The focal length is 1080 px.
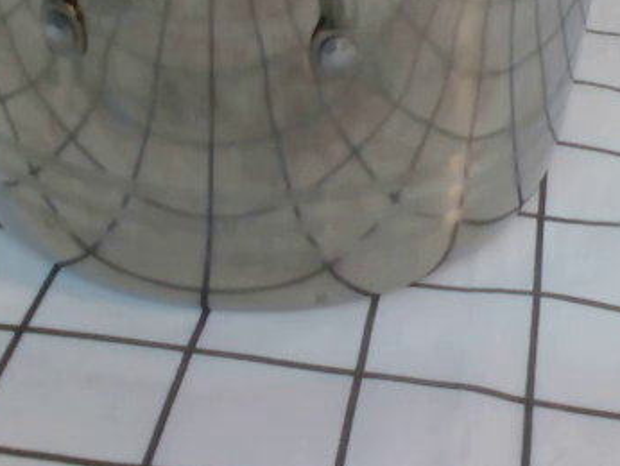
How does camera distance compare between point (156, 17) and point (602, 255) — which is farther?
point (602, 255)

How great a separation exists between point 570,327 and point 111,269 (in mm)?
134

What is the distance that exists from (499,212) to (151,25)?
0.136 metres

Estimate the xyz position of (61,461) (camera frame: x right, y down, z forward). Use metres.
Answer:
(-0.062, 0.058, 0.284)

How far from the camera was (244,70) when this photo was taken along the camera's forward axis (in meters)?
0.253

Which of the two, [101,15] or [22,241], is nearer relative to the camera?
[101,15]

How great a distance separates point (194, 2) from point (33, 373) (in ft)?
0.395

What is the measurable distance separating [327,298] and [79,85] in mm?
96

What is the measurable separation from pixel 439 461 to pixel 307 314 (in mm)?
61

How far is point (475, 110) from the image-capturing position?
290 mm

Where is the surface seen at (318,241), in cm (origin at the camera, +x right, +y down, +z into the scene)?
(0.2, 0.2, 30.1)

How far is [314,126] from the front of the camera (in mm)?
270

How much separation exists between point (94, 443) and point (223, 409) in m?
0.033

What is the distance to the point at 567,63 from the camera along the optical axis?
0.320 metres

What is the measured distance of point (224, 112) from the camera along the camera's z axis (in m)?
0.263

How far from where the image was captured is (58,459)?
28.4 centimetres

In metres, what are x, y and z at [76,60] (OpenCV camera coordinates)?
(-0.054, -0.040, 0.259)

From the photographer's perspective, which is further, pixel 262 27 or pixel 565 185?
pixel 565 185

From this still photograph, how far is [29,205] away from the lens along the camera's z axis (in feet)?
1.030

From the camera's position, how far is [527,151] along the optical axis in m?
0.328

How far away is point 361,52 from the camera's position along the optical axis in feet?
0.832
